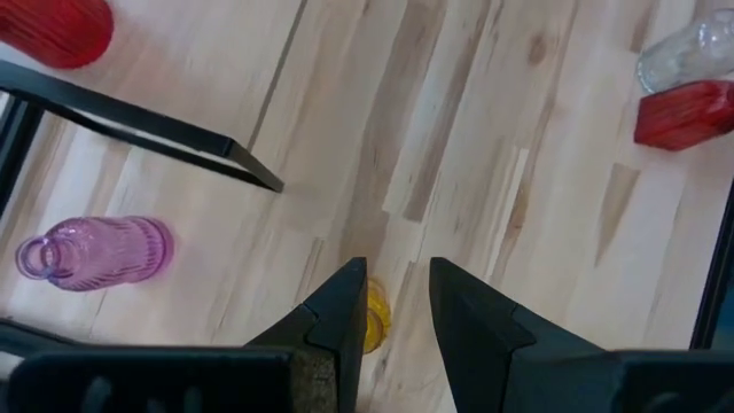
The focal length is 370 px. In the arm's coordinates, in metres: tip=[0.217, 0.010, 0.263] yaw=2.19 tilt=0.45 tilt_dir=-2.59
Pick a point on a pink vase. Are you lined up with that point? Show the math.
Pink vase: at (98, 251)
Going straight down, the gripper lands at: (371, 256)
Error right in the picture ≈ -0.215 m
Error up in the picture ≈ 0.006 m
Picture right, in the arm's axes = (cos(yaw), sin(yaw)) = (cos(2.19), sin(2.19)) = (-0.580, 0.814)
Picture up, in the arm's axes = (-sin(yaw), cos(yaw)) = (-0.814, -0.580)
Move = error right * picture right + error up * picture up = -0.215 * (-0.580, 0.814) + 0.006 * (-0.814, -0.580) = (0.120, -0.178) m
Goal = tip + move = (0.217, 0.010) + (0.120, -0.178) = (0.337, -0.168) m
Distance to move = sqrt(0.120^2 + (-0.178)^2) = 0.215 m
Lined up (within 0.02 m)? 0.215 >= 0.02, so no
